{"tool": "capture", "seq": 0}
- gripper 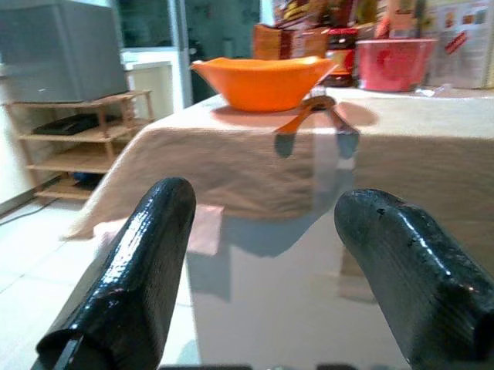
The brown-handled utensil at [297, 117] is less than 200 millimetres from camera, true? No.
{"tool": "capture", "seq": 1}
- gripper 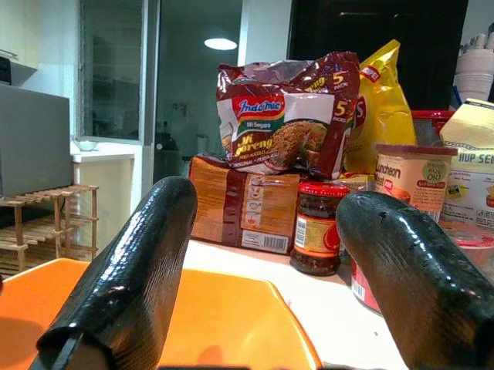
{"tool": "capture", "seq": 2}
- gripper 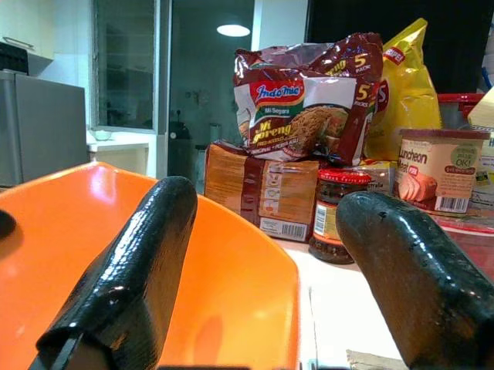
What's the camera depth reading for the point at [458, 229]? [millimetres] 253 millimetres.
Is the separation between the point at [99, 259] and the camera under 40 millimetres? No.
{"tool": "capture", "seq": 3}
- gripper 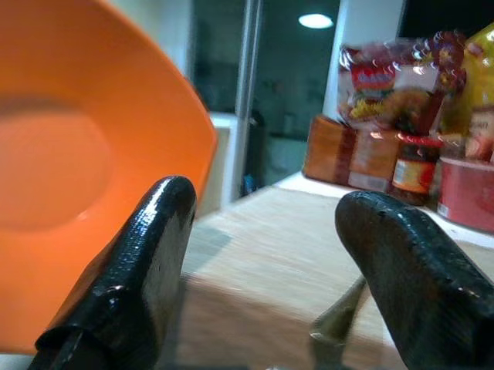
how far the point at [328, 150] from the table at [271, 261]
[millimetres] 400 millimetres.
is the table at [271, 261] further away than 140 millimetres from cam Yes.
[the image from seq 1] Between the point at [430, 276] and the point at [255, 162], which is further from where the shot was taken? The point at [255, 162].
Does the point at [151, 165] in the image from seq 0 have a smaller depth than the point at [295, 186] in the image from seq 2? Yes.
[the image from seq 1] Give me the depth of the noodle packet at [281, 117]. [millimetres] 425 millimetres.
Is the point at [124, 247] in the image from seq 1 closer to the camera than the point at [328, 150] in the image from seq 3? Yes.
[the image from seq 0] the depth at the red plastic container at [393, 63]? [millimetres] 523 millimetres.
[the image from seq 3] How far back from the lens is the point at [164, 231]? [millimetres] 69 millimetres.
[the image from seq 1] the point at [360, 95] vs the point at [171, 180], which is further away The point at [360, 95].
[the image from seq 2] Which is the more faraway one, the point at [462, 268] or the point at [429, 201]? The point at [429, 201].
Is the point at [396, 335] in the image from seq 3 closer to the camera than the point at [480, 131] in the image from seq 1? Yes.
